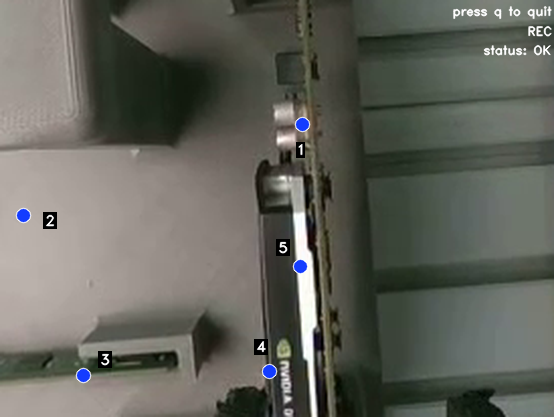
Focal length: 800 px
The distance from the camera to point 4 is 19.8 cm.
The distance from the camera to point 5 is 19.3 cm.
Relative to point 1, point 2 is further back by 8.3 cm.
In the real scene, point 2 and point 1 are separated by 12.5 cm, point to point.
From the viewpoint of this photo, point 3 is 24.8 cm away.
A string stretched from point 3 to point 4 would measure 7.7 cm.
